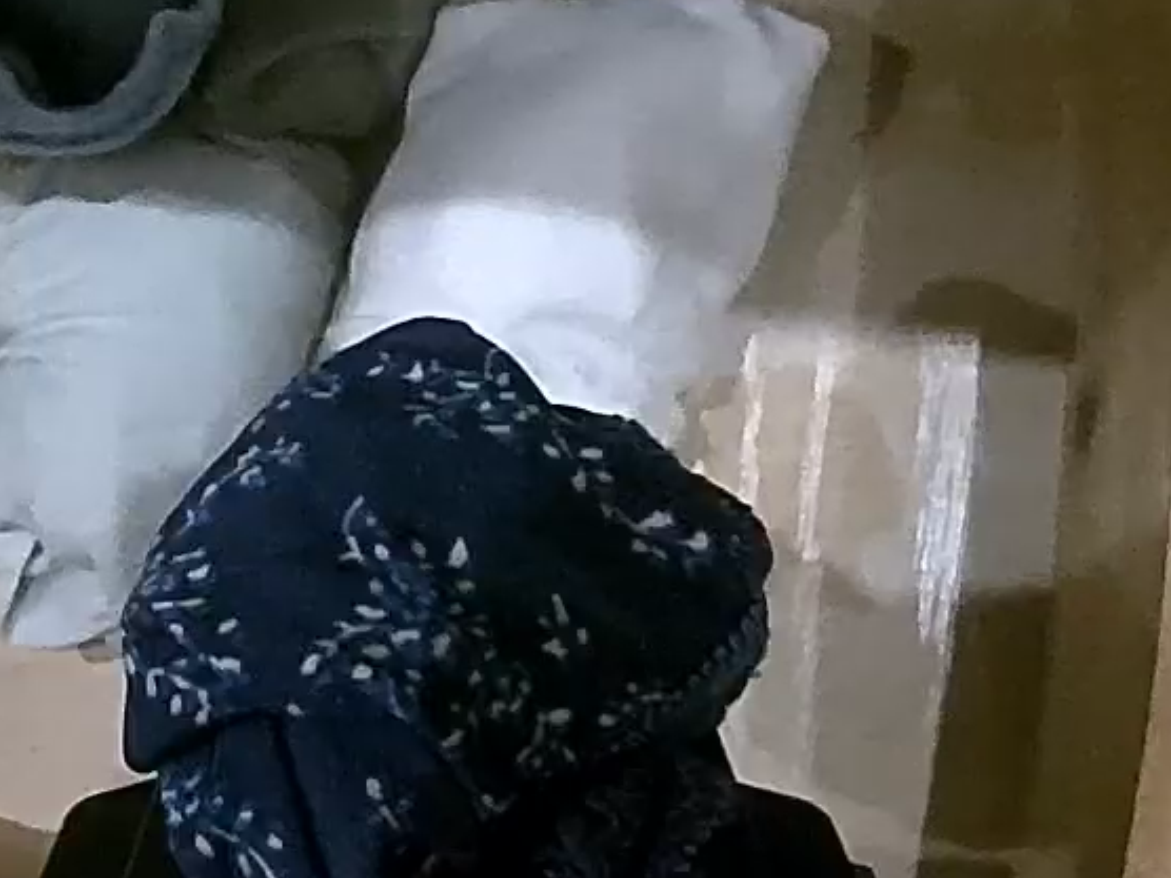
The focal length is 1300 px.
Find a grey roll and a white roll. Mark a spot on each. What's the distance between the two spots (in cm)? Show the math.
Grey roll: pixel (74, 3), depth ~ 18.1 cm
White roll: pixel (580, 171), depth ~ 18.3 cm
Gap across the image ~ 7.8 cm
Depth gap = 18.3 - 18.1 = 0.2 cm
Total distance = sqrt(gap across the image**2 + depth gap**2) = sqrt(7.8**2 + 0.2**2) = 7.8 cm
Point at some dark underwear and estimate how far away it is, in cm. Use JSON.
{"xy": [453, 782], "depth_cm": 8.5}
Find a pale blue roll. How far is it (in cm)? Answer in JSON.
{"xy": [74, 382], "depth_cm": 20.5}
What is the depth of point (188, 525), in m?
0.101
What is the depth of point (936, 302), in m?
0.210
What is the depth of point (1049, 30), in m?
0.212
